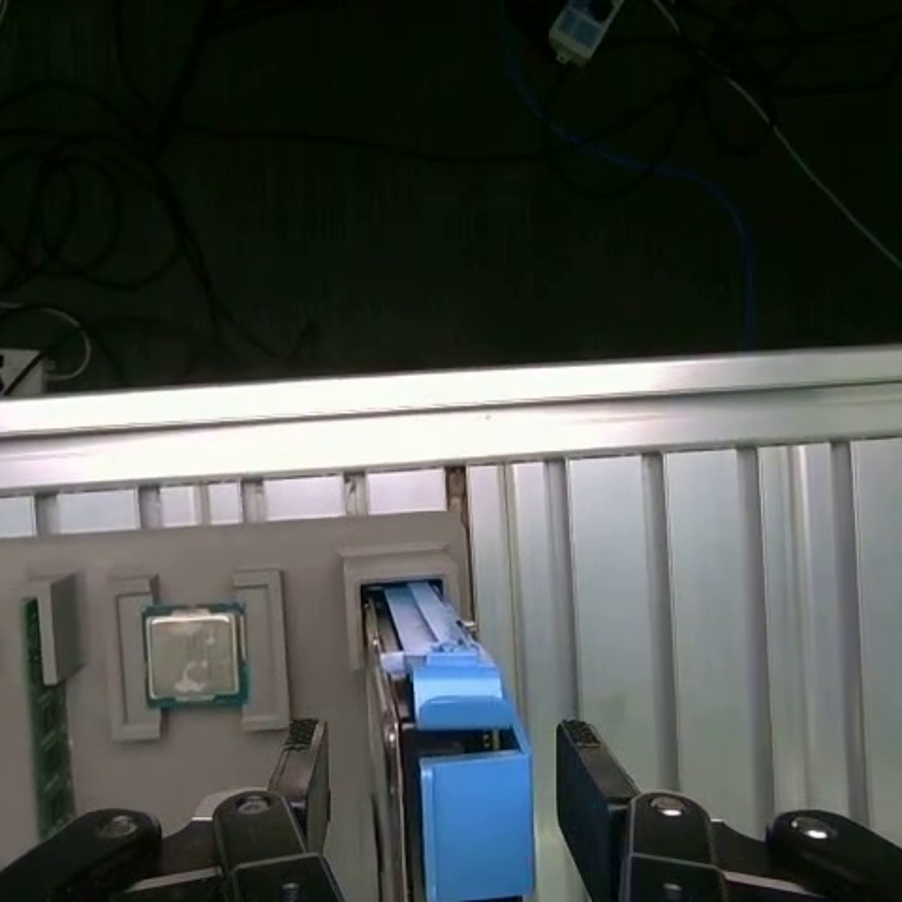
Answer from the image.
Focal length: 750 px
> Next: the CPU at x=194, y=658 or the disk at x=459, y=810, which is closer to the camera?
The disk
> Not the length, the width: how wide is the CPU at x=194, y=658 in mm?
36 mm
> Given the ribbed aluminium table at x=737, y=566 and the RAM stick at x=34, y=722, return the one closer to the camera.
The RAM stick
